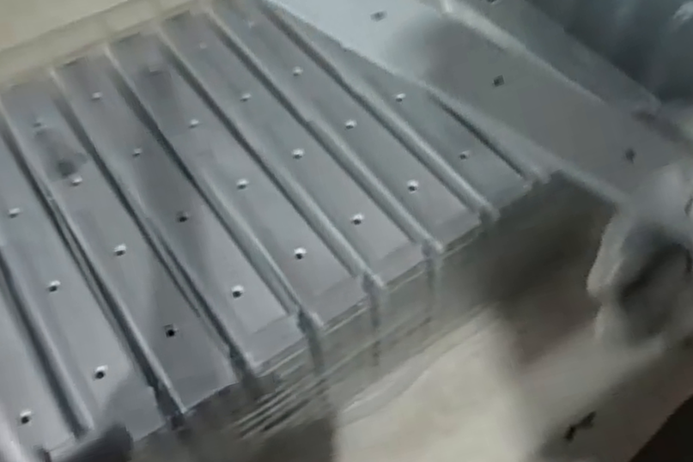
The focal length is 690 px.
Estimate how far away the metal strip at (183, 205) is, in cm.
40.5
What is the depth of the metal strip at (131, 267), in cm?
39.4
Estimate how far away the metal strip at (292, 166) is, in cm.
42.9
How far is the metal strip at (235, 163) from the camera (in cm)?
41.7
